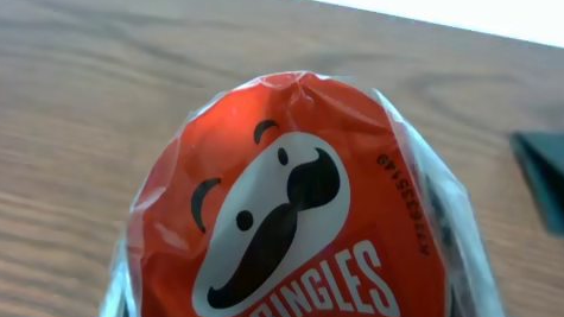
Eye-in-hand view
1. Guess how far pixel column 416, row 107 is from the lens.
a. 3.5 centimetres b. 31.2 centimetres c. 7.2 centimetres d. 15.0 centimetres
b.
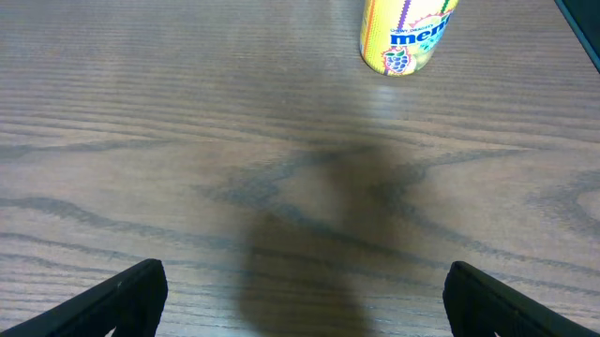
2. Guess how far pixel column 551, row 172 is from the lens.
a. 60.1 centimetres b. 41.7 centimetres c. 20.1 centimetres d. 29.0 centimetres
c.
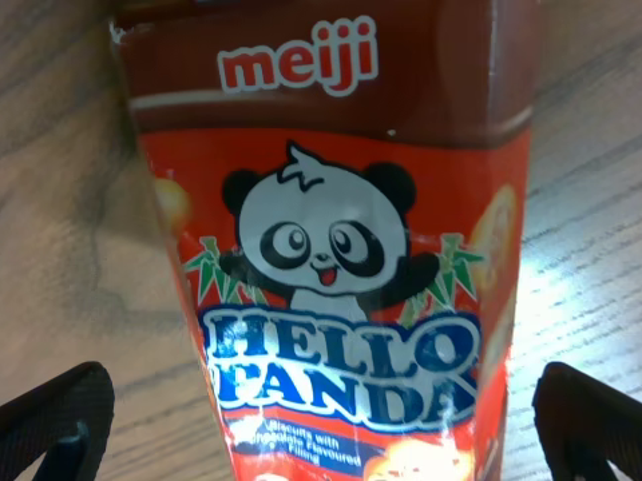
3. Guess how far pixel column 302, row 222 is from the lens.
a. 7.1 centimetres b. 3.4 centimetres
a.
